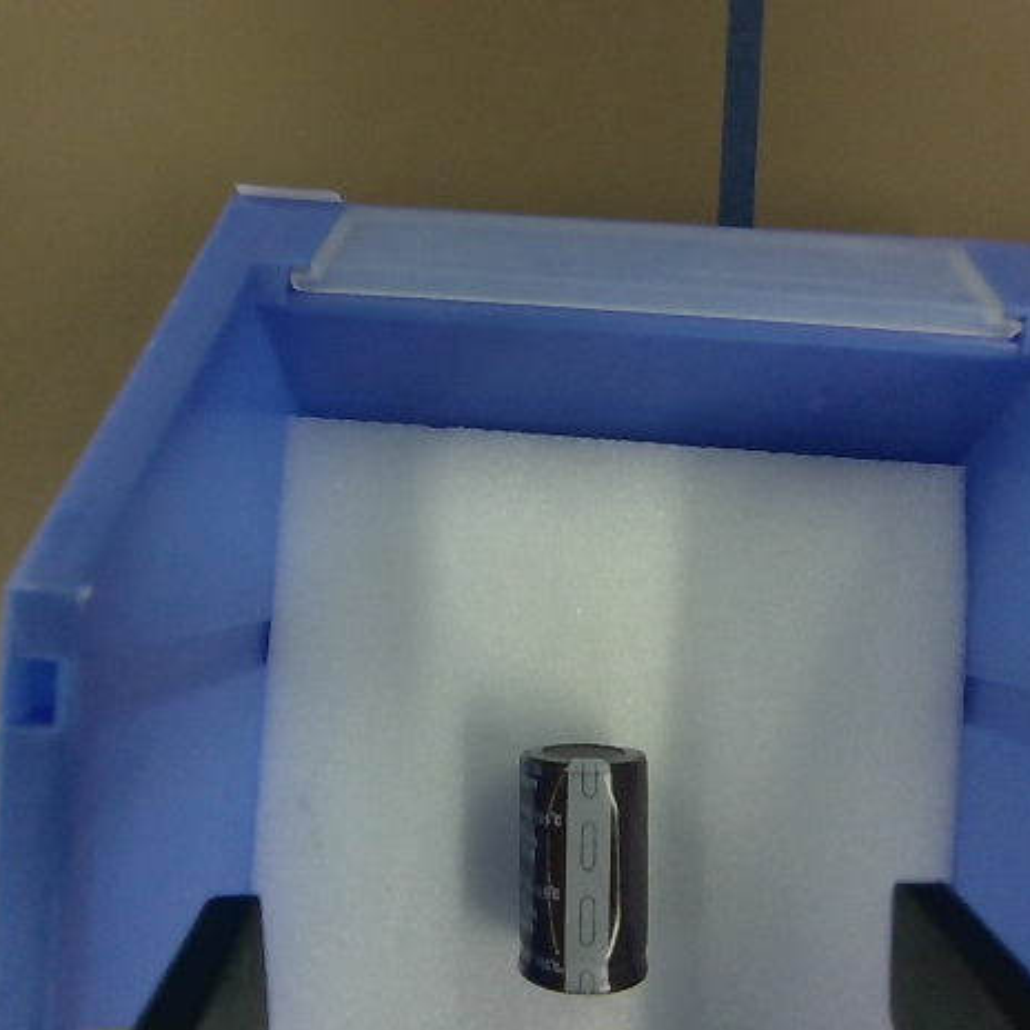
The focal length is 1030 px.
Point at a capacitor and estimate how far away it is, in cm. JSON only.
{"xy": [580, 789], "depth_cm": 23.7}
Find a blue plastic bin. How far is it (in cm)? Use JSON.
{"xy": [984, 356], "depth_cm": 22.9}
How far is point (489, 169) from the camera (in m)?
0.28
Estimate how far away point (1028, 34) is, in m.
0.28
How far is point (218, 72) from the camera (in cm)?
28.7
